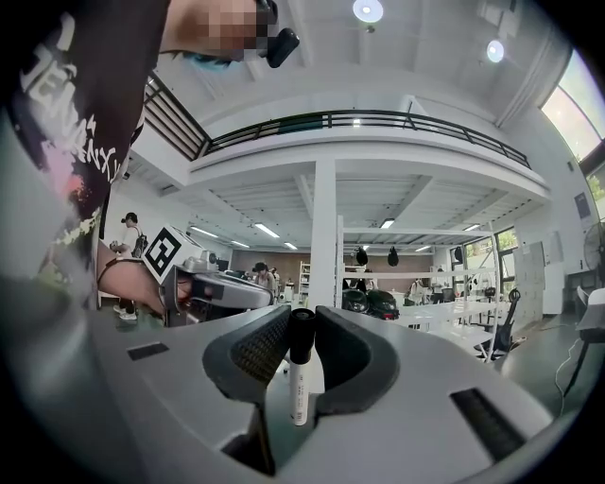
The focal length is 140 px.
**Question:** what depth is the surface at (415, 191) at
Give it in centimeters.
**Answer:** 199 cm.

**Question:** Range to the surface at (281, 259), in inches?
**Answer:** 204 in.

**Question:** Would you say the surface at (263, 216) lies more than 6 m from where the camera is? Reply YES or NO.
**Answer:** NO.

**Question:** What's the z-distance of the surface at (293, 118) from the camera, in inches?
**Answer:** 83 in.

